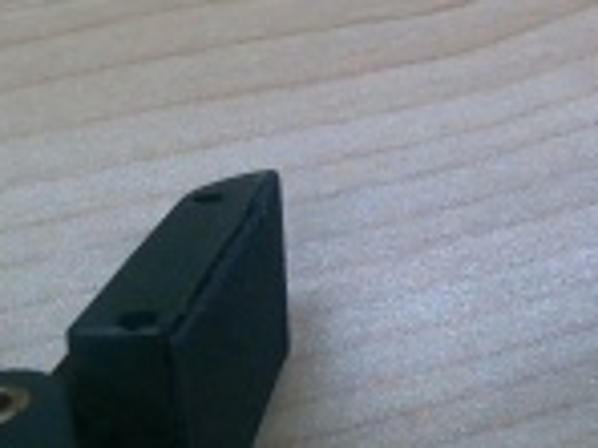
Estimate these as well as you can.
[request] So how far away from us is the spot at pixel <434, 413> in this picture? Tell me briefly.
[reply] The depth of the spot at pixel <434, 413> is 10.7 cm.
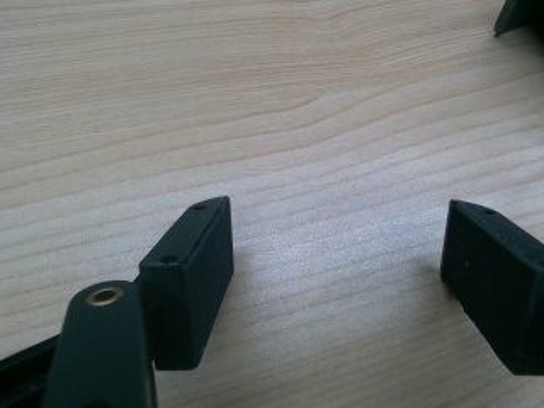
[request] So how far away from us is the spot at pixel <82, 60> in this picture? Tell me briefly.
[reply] The depth of the spot at pixel <82, 60> is 16.1 cm.
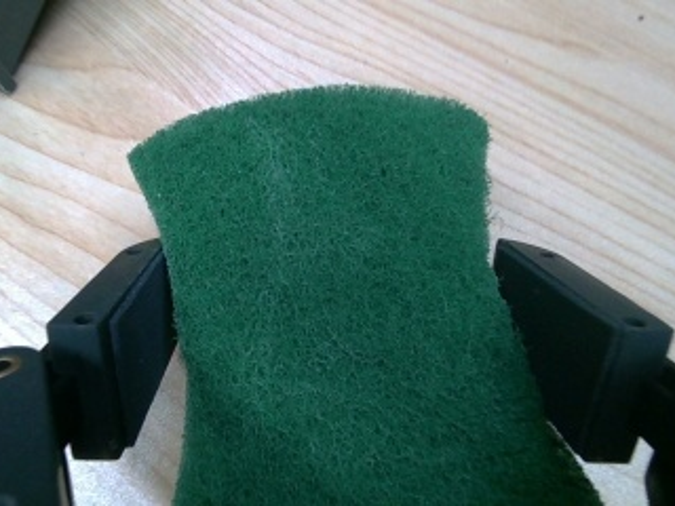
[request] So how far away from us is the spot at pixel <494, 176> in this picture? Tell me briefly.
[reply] The depth of the spot at pixel <494, 176> is 13.1 cm.
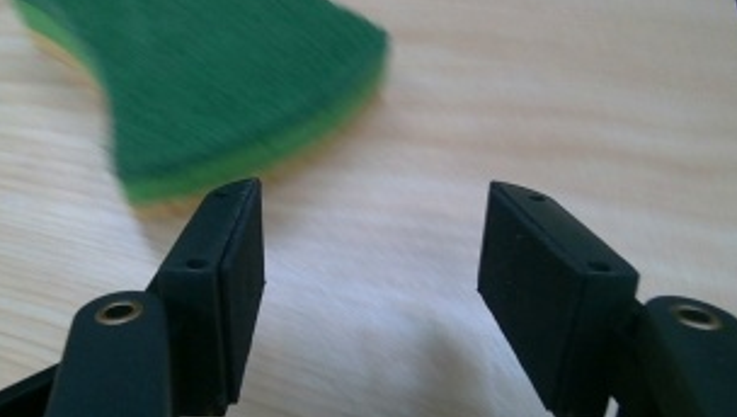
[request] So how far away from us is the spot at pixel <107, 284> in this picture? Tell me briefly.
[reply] The depth of the spot at pixel <107, 284> is 12.2 cm.
